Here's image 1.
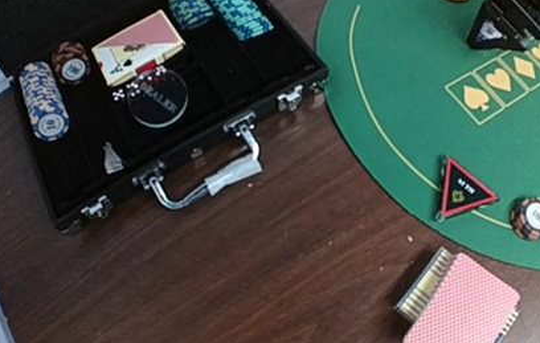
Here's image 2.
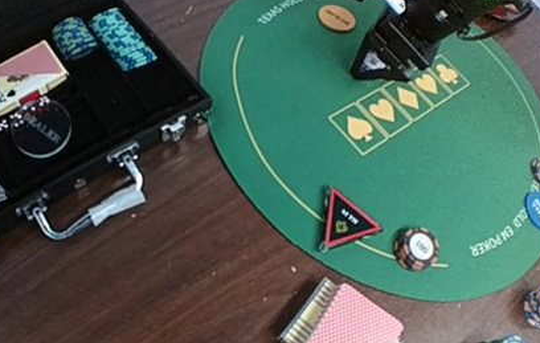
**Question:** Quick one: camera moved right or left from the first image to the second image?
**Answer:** right

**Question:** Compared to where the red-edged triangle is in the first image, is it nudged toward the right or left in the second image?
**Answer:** left

